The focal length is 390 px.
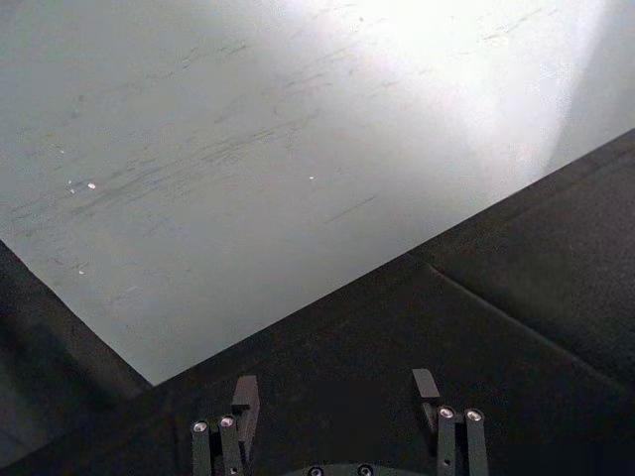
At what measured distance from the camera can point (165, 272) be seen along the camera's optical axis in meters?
0.657

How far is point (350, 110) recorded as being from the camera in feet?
2.231

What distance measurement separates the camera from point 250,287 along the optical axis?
71.5cm

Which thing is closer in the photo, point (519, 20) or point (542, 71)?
point (519, 20)

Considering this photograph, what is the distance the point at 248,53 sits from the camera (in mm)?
602

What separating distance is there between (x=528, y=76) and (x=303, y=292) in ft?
2.043

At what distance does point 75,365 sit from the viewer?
53.9cm

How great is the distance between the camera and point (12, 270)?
1.638ft

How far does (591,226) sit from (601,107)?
2.242 feet

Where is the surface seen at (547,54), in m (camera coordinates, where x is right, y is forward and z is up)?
(0.458, 0.777, 0.358)

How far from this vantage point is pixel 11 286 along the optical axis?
0.498 meters

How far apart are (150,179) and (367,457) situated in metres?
0.514

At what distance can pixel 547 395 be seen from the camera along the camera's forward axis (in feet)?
0.819

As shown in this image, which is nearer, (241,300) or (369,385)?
(369,385)

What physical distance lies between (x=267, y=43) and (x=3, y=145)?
15.90 inches

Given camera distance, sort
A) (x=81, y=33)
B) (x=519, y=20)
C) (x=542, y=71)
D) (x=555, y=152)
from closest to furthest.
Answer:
(x=81, y=33)
(x=519, y=20)
(x=542, y=71)
(x=555, y=152)

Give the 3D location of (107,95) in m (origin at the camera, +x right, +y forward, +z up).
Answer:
(-0.305, 0.560, 0.197)

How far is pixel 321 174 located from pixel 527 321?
1.502 ft

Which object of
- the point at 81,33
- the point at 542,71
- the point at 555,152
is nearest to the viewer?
the point at 81,33

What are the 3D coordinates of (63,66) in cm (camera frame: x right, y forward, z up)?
(-35.3, 53.4, 22.8)

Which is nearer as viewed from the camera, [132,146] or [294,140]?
[132,146]

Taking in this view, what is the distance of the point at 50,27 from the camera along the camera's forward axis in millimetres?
517

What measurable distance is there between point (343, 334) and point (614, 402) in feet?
0.663
